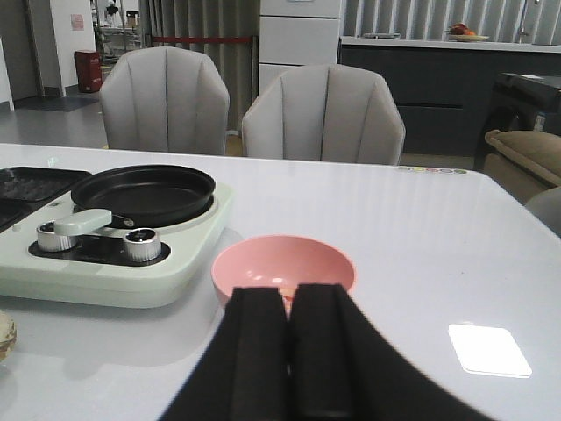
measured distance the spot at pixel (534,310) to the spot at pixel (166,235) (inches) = 15
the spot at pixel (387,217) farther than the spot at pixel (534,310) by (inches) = 8
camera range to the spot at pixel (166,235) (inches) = 17
